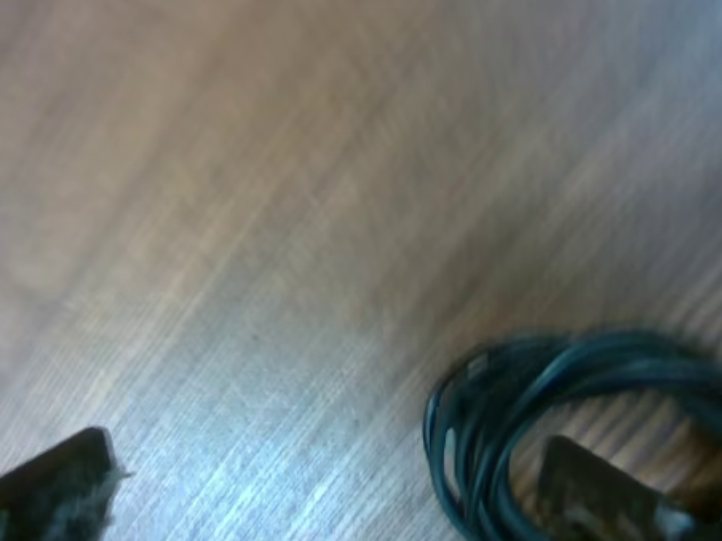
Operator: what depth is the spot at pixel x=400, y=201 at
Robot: approx. 7.1 in
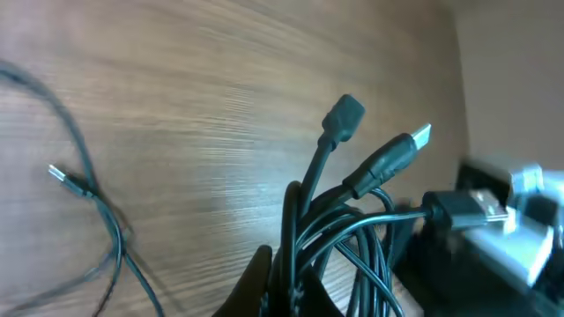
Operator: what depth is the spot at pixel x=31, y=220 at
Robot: approx. 7.8 in
